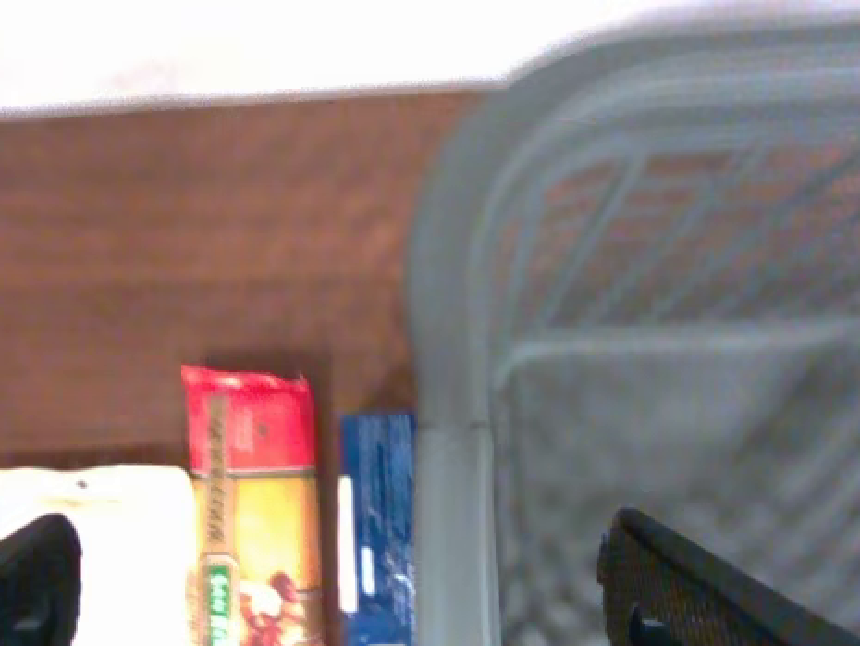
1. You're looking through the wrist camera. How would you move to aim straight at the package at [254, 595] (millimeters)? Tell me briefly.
Slide 67 mm left and 245 mm down.
